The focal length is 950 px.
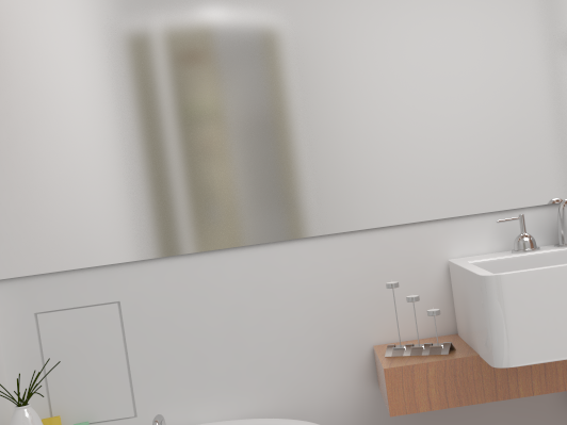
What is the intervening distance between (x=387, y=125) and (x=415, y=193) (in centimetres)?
21

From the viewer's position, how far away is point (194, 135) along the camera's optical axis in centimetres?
268

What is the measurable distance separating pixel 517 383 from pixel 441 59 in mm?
937

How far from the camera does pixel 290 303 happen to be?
8.83ft

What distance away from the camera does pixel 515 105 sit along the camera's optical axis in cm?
265

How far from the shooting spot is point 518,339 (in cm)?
213

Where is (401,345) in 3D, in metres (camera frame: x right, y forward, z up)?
(0.31, 2.50, -0.36)

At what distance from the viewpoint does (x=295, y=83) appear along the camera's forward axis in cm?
267

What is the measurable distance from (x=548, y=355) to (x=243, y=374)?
93 cm

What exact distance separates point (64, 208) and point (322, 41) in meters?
0.86

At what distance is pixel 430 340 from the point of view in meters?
2.63

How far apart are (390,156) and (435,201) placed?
182 millimetres

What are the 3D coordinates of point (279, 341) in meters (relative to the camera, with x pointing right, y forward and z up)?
(-0.01, 2.69, -0.37)

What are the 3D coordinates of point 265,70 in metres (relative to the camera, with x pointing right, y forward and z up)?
(-0.05, 2.67, 0.40)

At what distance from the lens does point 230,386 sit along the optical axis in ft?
8.85

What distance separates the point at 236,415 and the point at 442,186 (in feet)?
2.89

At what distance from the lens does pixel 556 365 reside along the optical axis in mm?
2318

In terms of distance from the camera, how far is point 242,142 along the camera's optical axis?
8.77 ft
